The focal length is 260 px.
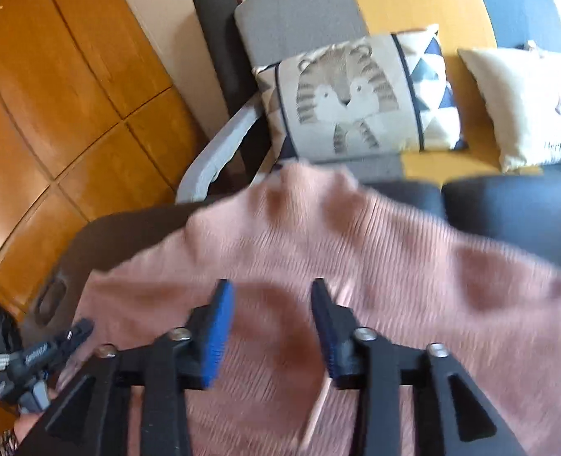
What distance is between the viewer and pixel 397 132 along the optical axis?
51.5 cm

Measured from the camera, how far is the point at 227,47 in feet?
2.273

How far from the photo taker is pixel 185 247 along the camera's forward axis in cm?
26.7

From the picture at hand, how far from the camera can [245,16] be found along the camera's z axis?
1.900 feet

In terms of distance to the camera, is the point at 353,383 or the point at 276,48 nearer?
the point at 353,383

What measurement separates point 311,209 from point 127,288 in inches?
8.81

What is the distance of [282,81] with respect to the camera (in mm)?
578

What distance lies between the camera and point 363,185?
0.252m

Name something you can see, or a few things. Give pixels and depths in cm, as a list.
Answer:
- pink knitted sweater (356, 267): 17.0 cm

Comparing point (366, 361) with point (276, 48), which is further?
point (276, 48)

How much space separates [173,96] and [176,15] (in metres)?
0.398

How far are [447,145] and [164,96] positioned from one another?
1108 mm

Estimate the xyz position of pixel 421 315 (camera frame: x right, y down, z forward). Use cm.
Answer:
(8.0, 5.0, 12.4)

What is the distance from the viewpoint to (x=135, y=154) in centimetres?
85.9

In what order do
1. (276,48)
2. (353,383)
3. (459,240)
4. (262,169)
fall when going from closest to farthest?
(353,383) < (459,240) < (276,48) < (262,169)

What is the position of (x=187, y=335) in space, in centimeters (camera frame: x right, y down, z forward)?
(-3.1, 3.6, 7.7)

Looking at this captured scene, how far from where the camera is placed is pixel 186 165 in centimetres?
110.4

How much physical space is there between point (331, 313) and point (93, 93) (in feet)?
3.415
